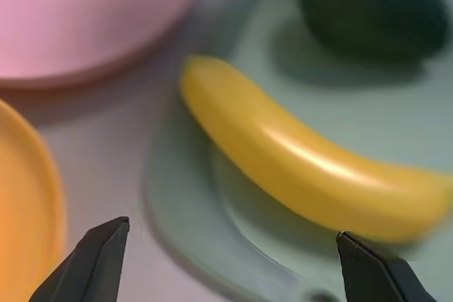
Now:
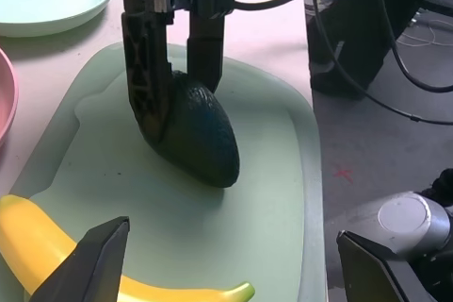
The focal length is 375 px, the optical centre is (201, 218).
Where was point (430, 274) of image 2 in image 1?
out of view
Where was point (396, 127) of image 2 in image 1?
out of view
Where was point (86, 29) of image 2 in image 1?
out of view
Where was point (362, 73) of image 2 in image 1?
out of view
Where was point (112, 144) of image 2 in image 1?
[292, 24]
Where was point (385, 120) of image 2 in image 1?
out of view
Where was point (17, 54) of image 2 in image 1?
out of view
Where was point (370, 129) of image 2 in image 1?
out of view
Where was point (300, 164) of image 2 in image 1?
out of view
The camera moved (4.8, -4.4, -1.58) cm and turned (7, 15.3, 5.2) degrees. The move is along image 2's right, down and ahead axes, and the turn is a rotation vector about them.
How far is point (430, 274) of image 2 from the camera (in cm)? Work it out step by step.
Match in image 1: out of view, so can't triangulate
Depth ≈ 47.8 cm
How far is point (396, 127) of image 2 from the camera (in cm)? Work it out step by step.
Match in image 1: out of view, so can't triangulate
Depth ≈ 143.5 cm
